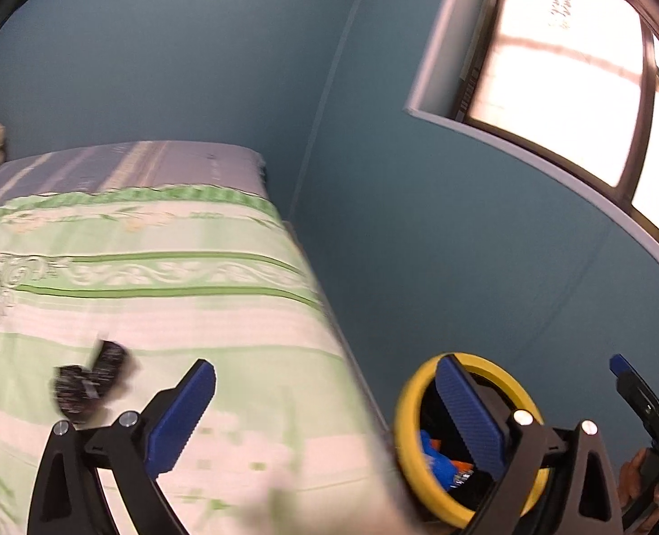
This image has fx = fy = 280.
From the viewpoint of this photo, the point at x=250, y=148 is 140cm away.
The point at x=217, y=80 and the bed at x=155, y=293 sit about 131cm from each other.
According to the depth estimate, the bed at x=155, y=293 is 34cm from the camera.
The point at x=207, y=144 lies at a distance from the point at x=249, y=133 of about 25cm.
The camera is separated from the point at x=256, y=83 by 118cm.
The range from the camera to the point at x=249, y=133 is 134cm.
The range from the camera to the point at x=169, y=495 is 15cm.
